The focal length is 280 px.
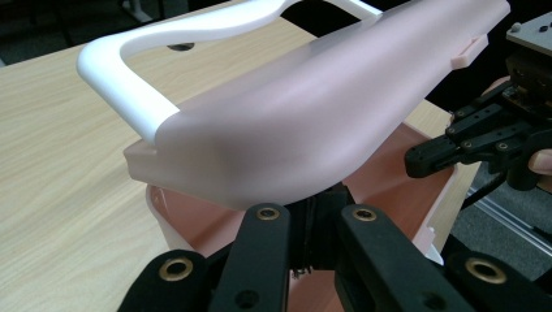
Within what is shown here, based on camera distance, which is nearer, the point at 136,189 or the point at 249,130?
the point at 249,130

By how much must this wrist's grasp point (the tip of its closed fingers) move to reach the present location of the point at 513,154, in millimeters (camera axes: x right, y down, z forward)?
(174, -9, 104)

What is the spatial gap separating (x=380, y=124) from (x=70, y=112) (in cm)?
41.5

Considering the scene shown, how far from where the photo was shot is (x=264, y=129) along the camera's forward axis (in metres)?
0.07

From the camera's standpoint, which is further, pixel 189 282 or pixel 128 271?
pixel 128 271

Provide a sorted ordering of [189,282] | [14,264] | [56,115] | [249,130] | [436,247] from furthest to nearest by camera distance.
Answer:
[56,115], [436,247], [14,264], [249,130], [189,282]

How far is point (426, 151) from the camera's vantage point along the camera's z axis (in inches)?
9.27

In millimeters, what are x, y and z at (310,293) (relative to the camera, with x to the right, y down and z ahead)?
(33, 133, 274)

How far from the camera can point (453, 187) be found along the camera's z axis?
0.40 m

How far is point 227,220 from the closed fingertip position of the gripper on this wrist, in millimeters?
212

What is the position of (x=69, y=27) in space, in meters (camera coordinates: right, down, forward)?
(-1.079, -0.672, 1.464)

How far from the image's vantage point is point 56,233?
275 mm

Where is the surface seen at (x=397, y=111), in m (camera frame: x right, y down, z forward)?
(0.043, -0.016, 0.100)

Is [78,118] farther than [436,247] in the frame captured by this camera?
Yes

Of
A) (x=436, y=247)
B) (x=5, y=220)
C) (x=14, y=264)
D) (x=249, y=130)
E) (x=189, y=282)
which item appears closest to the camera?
(x=189, y=282)

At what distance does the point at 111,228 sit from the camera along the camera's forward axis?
28.6 cm

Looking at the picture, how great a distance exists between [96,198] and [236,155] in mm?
293

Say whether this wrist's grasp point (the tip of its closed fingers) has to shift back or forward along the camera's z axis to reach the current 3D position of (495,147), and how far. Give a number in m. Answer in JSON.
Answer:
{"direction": "forward", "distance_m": 0.103}

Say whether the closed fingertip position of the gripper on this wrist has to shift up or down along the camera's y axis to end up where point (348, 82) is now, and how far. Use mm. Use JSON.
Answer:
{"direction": "up", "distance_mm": 29}

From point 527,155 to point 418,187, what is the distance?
0.09 meters

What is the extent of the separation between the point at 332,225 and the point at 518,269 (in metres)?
1.40

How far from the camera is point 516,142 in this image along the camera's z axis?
0.701 feet

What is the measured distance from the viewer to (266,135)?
76 millimetres

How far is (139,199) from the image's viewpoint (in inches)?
12.24

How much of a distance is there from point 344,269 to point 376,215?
17 mm

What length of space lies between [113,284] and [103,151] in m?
0.16

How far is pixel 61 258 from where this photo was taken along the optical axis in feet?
0.86
